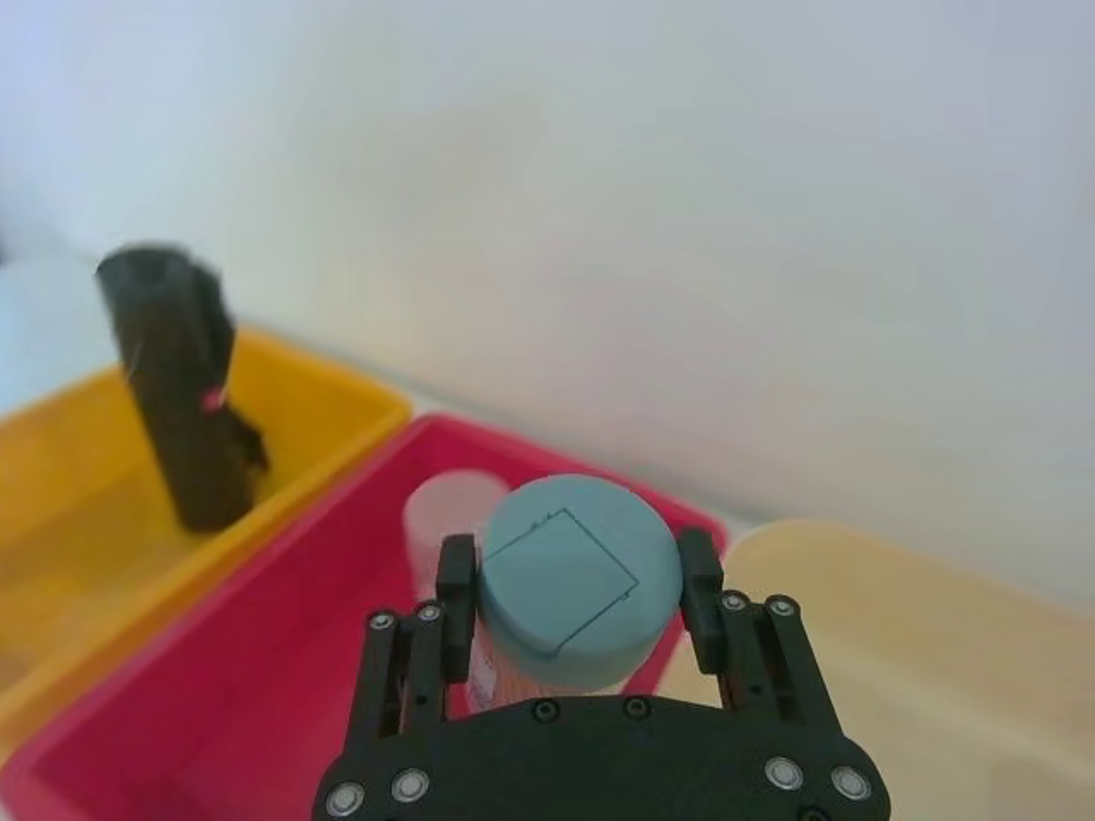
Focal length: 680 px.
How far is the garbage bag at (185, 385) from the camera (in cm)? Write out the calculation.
Physical size ≈ 4.6 cm
Endpoints: (134, 400), (227, 373)
Apparent size = √((227 - 134)² + (400 - 373)²) = 97 px
Depth = focal length × physical size / apparent size = 680 × 4.6 / 97 = 32.2 cm
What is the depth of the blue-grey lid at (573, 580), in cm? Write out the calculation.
Physical size ≈ 4.7 cm
Endpoints: (481, 564), (679, 600)
Apparent size = √((679 - 481)² + (600 - 564)²) = 201 px
Depth = focal length × physical size / apparent size = 680 × 4.7 / 201 = 15.9 cm
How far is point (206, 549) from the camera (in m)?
0.29
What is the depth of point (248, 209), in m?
0.52
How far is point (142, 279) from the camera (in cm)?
30.3
